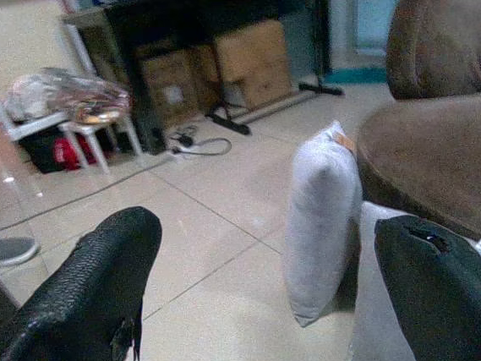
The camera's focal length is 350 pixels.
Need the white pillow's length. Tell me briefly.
Roughly 469 mm at its longest.
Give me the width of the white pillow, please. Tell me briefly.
Looks like 134 mm.
